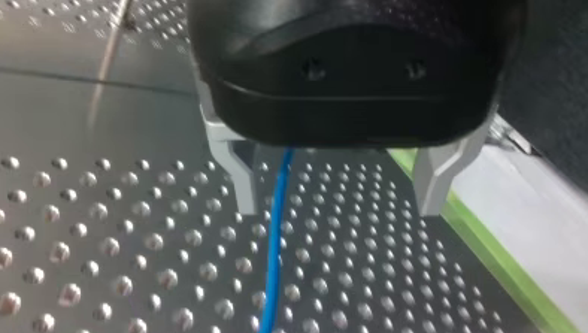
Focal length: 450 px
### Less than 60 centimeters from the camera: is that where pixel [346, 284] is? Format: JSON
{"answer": true}

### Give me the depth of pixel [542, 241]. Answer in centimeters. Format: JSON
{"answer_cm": 43.4}

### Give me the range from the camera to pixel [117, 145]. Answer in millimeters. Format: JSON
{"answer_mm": 246}

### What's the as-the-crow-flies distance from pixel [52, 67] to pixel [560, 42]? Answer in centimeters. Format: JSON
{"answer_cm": 59.1}

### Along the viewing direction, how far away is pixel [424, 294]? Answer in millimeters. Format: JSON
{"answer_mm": 279}

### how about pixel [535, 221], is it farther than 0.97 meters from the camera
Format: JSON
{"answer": false}

